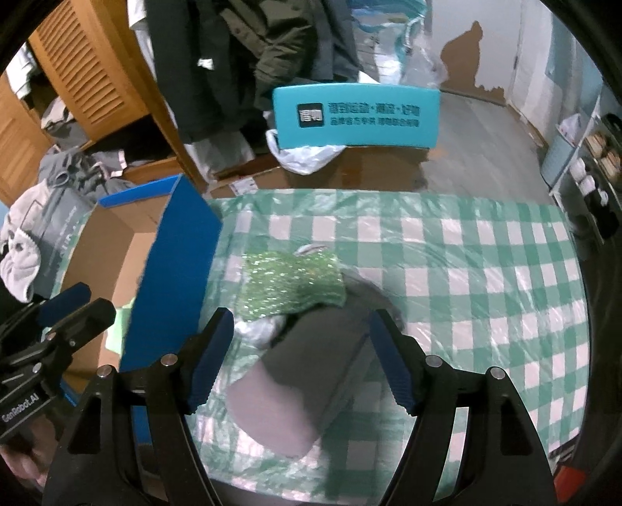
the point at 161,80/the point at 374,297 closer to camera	the point at 374,297
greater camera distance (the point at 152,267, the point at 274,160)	the point at 274,160
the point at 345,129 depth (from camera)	0.437 m
